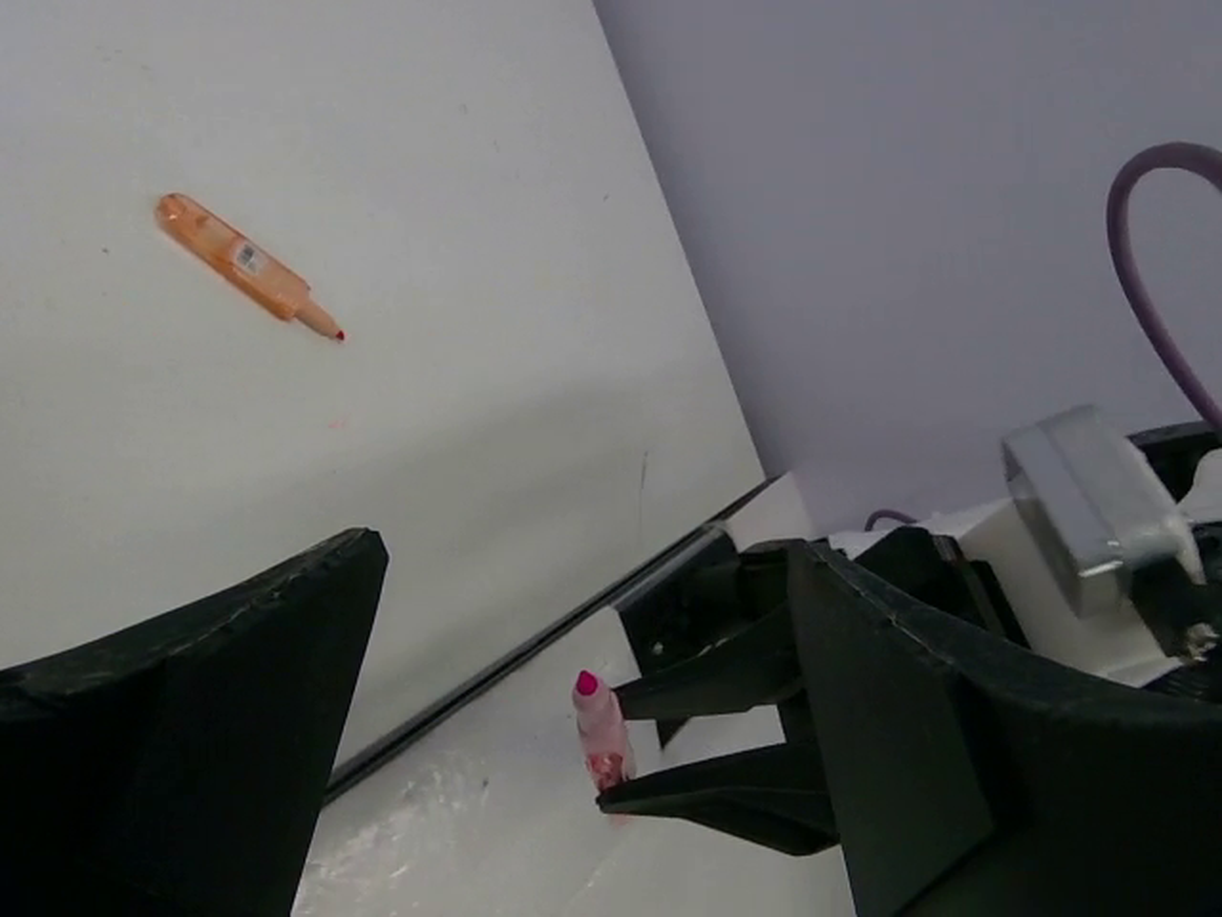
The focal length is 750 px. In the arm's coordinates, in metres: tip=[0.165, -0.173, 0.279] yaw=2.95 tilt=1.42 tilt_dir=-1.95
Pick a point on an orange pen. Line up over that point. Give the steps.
Orange pen: pixel (197, 228)
Spot straight below the gripper: (94, 684)
Offset right in the image: about -0.019 m, ignoring height (the point only appears right of the landing spot because of the viewpoint)
Offset up in the image: about 0.226 m
Image right, in the arm's axes = (cos(yaw), sin(yaw)) = (cos(2.95), sin(2.95)) = (-0.982, 0.190)
Image up, in the arm's axes = (-sin(yaw), cos(yaw)) = (-0.190, -0.982)
Move = offset right * image right + offset up * image up = -0.019 * (-0.982, 0.190) + 0.226 * (-0.190, -0.982) = (-0.024, -0.226) m
Goal = tip + move = (0.165, -0.173) + (-0.024, -0.226) = (0.141, -0.399) m
Length of the move = sqrt((-0.024)^2 + (-0.226)^2) = 0.227 m
Lined up already (within 0.02 m)? 0.227 >= 0.02, so no
